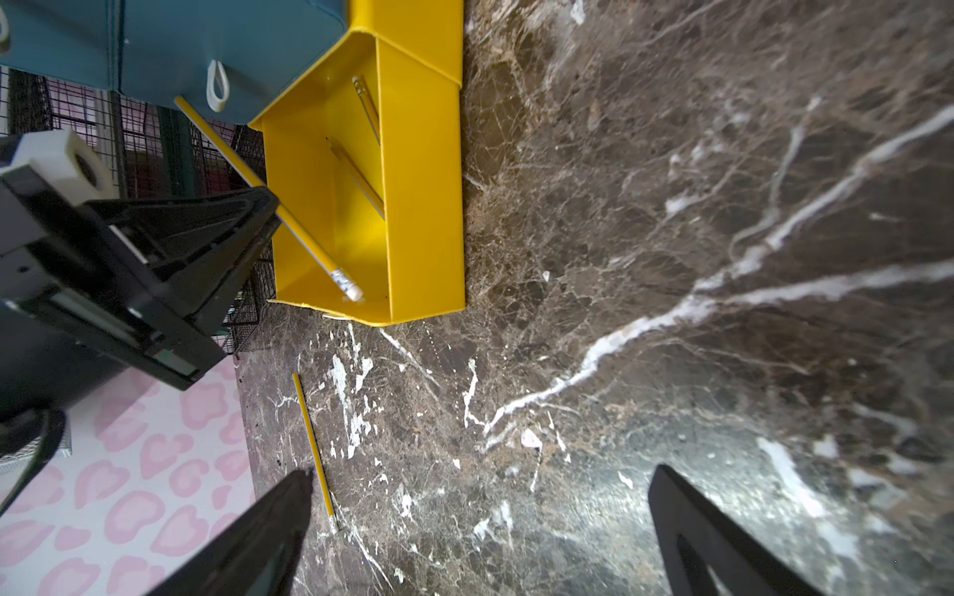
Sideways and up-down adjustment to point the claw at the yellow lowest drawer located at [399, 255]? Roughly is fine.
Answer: 4 cm to the left / 3 cm up
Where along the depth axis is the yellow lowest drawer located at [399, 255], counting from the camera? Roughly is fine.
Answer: 18 cm
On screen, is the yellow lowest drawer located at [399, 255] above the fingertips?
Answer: yes
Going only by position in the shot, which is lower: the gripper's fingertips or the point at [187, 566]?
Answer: the point at [187, 566]
